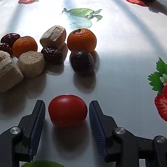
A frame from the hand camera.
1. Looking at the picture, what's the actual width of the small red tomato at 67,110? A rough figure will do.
Roughly 32 mm.
